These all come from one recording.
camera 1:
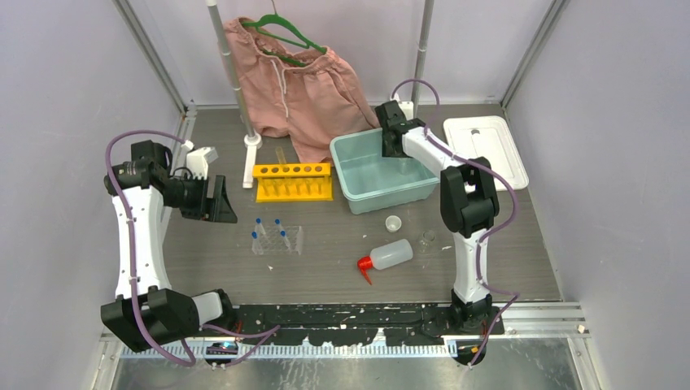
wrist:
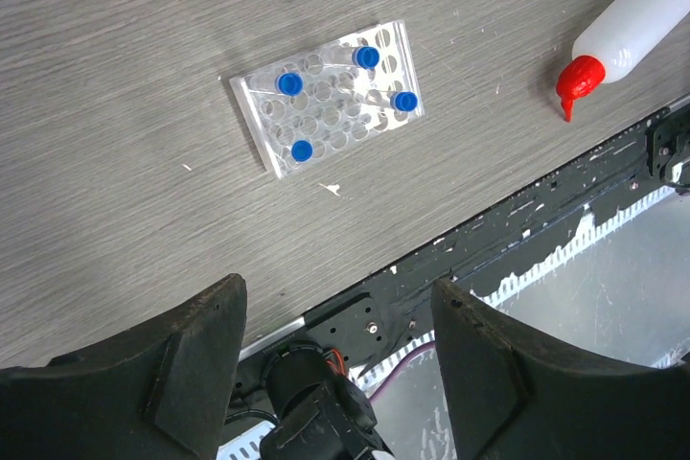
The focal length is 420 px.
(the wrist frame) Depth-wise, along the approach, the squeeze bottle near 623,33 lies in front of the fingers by 11.9 in.
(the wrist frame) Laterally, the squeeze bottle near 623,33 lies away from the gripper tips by 10.3 in to the right.
